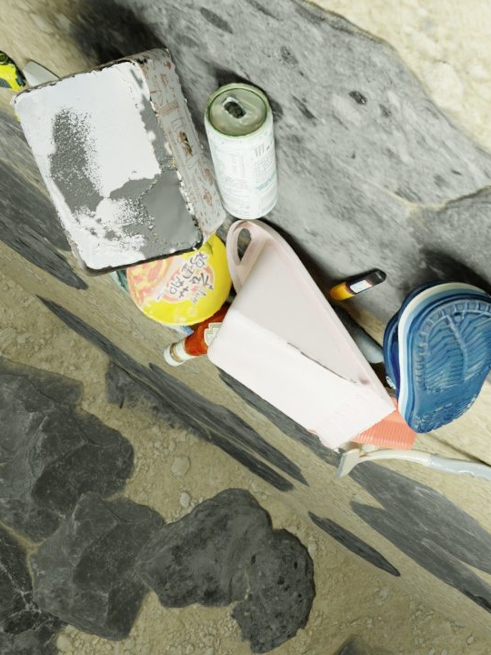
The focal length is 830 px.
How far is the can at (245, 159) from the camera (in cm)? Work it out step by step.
Edges: (235, 82), (246, 219)
True size ≈ 12.6 cm
Size in the image = √((246 - 235)² + (219 - 82)²) = 137 px
Distance = focal length × true size / size in the image = 830 × 12.6 / 137 = 76.3 cm
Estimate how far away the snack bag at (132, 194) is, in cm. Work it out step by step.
Edges: (69, 109), (149, 261)
True size ≈ 21.0 cm
Size in the image = √((149 - 69)² + (261 - 109)²) = 172 px
Distance = focal length × true size / size in the image = 830 × 21.0 / 172 = 101.3 cm
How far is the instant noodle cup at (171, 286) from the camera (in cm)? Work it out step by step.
Edges: (130, 297), (227, 259)
True size ≈ 14.2 cm
Size in the image = √((227 - 130)² + (297 - 259)²) = 104 px
Distance = focal length × true size / size in the image = 830 × 14.2 / 104 = 113.3 cm
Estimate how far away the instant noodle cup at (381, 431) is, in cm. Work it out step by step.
Edges: (394, 397), (350, 442)
True size ≈ 8.4 cm
Size in the image = √((394 - 350)² + (442 - 397)²) = 63 px
Distance = focal length × true size / size in the image = 830 × 8.4 / 63 = 110.7 cm
